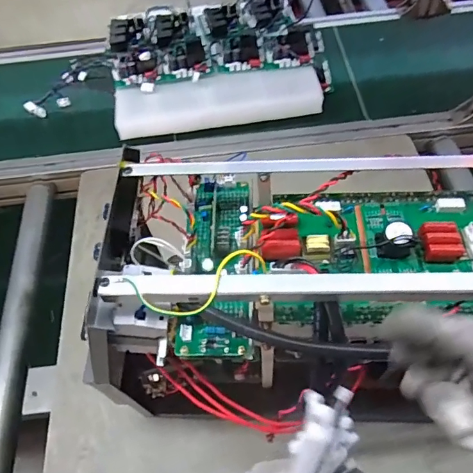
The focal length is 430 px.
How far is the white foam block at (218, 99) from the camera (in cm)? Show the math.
Opposite edges: (114, 115), (321, 86)
Real size ~ 37.5 cm
Size in the image = sqrt((321 - 114)**2 + (115 - 86)**2) = 209 px
Depth = focal length * real size / size in the image = 430 * 37.5 / 209 = 77.2 cm
